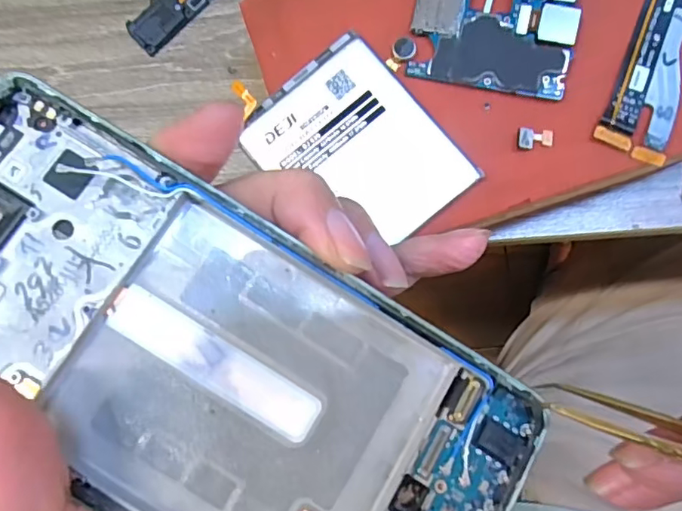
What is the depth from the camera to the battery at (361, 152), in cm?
20.4
